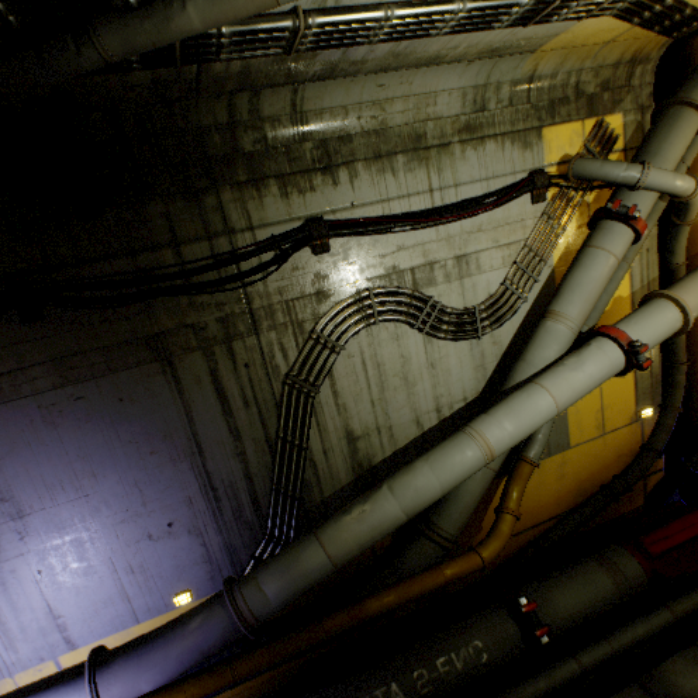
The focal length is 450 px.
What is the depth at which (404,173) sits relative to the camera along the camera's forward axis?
214 inches

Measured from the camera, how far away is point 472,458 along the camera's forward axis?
4.81 metres

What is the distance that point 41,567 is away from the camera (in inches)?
182

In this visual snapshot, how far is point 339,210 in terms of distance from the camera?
5.24m

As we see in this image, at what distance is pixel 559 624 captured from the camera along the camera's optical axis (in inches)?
218

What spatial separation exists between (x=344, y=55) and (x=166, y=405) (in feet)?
12.5

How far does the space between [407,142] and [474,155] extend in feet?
2.99

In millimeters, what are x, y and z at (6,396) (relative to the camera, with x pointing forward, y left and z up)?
(4345, 3397, -476)

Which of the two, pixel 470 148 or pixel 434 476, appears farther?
pixel 470 148

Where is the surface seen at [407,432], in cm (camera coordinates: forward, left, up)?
(590, -76, -112)

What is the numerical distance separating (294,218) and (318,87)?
1.26 metres

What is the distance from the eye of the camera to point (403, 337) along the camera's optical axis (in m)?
5.71

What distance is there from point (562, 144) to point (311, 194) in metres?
3.44

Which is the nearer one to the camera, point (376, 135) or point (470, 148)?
point (376, 135)

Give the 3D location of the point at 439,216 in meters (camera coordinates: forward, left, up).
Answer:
(5.58, -1.08, 1.57)

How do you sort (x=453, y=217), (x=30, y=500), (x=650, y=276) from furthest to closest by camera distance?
(x=650, y=276)
(x=453, y=217)
(x=30, y=500)

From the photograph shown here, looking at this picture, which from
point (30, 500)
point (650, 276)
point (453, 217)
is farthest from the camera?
point (650, 276)

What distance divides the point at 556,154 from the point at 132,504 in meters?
6.74

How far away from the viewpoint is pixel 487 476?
5.50m

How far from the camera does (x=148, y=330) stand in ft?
15.5

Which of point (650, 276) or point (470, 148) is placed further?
point (650, 276)

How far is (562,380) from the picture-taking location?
5.15 metres

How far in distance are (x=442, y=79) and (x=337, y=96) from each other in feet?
4.12
